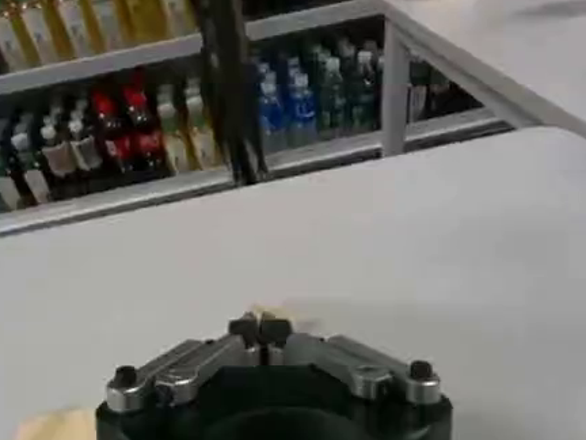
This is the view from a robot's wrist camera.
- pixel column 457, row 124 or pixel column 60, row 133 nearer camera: Pixel column 60, row 133.
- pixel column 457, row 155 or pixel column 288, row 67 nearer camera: Pixel column 457, row 155.
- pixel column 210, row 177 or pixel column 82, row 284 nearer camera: Pixel column 82, row 284.
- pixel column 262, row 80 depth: 111.9 cm.
